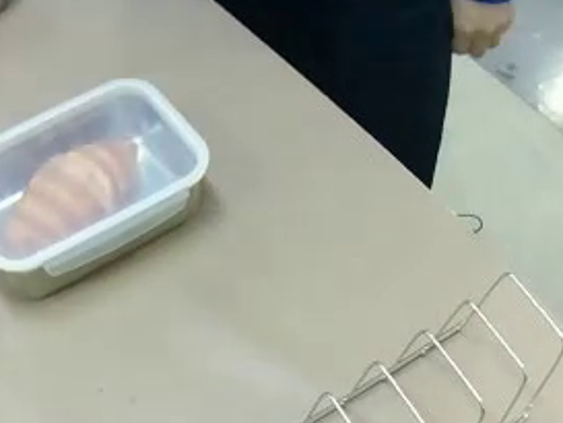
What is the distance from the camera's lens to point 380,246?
60.0cm

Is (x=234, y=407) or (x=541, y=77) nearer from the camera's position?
(x=234, y=407)

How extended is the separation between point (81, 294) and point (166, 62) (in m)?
0.265

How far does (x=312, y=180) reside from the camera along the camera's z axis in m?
0.637

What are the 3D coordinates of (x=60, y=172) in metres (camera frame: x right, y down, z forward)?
(-0.190, -0.035, 0.624)

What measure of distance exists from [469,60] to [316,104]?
1.530m

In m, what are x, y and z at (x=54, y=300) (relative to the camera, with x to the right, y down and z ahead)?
(-0.174, 0.069, 0.553)

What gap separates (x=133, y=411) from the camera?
503 mm

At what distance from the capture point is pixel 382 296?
0.573 m

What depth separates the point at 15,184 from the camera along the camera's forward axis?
2.012 ft

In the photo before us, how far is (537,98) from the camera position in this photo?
2.010m

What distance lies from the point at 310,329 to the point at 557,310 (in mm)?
1212

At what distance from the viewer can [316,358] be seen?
1.763 feet

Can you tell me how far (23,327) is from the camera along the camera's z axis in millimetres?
536

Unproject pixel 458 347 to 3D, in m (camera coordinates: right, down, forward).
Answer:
(0.136, 0.101, 0.550)

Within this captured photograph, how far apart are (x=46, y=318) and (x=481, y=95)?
1685 millimetres

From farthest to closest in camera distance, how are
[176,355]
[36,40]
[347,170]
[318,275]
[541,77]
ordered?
[541,77], [36,40], [347,170], [318,275], [176,355]

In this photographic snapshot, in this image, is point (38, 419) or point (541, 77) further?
point (541, 77)

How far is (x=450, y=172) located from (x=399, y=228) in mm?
1263

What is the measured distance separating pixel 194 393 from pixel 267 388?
51 mm

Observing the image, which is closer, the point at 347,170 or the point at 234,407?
the point at 234,407

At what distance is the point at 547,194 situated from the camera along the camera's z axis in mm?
1801

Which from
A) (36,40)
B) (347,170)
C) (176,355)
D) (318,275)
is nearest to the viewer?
(176,355)
